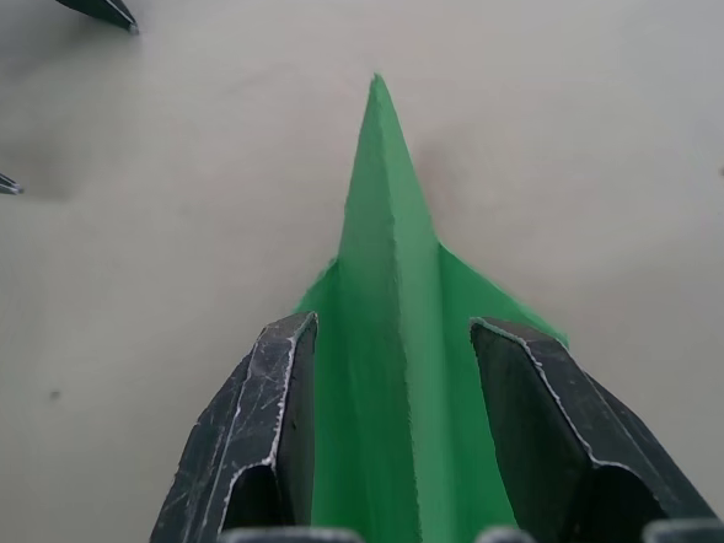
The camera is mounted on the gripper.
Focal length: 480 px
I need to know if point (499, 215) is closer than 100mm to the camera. nope
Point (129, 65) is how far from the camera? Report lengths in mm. Its depth is about 185mm.
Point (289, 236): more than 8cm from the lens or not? yep
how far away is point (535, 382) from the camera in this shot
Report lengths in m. I'd estimate 0.071m.
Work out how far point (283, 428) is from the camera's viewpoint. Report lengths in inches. Its depth is about 2.5in.
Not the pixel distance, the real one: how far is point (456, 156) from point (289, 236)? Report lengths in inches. It's about 2.5in.
